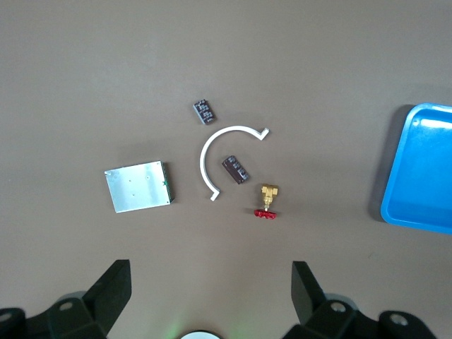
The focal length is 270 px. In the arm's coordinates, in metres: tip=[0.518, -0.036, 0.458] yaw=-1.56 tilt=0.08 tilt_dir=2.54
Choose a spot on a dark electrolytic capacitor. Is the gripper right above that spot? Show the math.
Dark electrolytic capacitor: pixel (233, 166)
Going straight down, the gripper lands at: (233, 169)
Offset right in the picture ~ 0.001 m
Offset up in the picture ~ 0.007 m
Picture right, in the arm's axes = (cos(yaw), sin(yaw)) = (cos(-1.56), sin(-1.56)) = (0.011, -1.000)
Picture up, in the arm's axes = (-sin(yaw), cos(yaw)) = (1.000, 0.011)
Move = offset right * picture right + offset up * picture up = 0.001 * (0.011, -1.000) + 0.007 * (1.000, 0.011) = (0.007, -0.001) m
Target = tip + move = (0.518, -0.036) + (0.007, -0.001) = (0.525, -0.037) m
Length of the move = sqrt(0.007**2 + (-0.001)**2) = 0.007 m
Lined up (within 0.02 m)? 0.007 < 0.02, so yes
